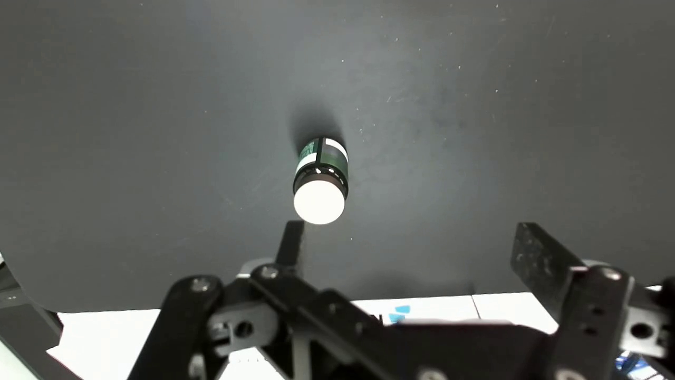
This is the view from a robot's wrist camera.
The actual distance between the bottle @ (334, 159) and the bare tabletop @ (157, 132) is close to 9 inches.
